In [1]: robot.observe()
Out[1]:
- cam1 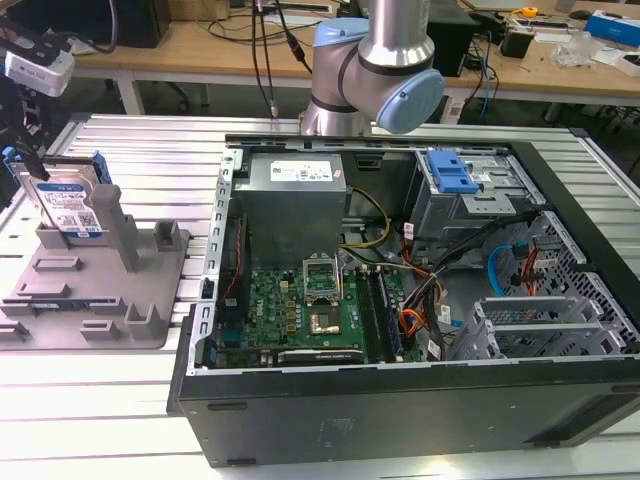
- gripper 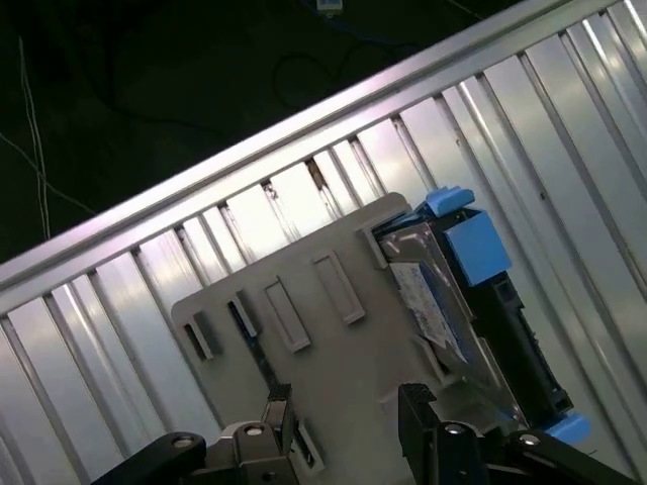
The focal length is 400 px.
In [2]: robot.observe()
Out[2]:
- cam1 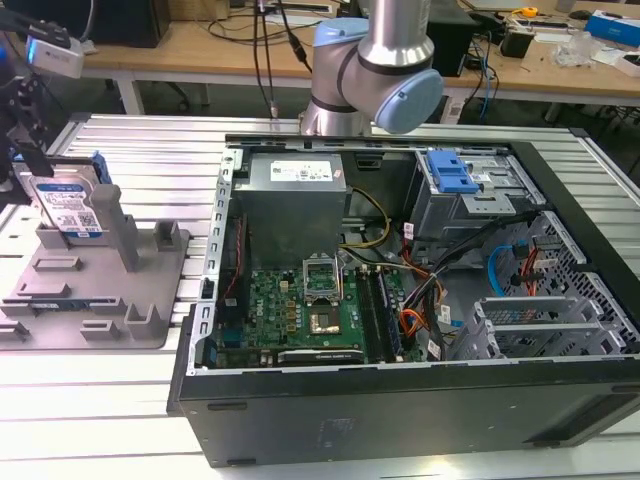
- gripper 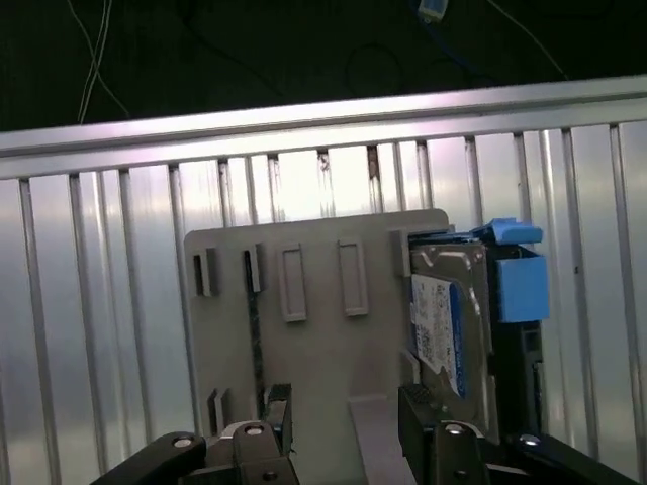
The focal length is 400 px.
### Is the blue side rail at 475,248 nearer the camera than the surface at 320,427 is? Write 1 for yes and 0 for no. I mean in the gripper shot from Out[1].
1

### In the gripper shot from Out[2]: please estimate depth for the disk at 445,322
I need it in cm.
Around 22 centimeters.

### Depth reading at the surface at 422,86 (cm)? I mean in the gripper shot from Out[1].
Around 33 centimeters.

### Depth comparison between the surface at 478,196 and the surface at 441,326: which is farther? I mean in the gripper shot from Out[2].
The surface at 478,196.

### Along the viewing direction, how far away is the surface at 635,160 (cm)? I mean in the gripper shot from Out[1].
Around 33 centimeters.

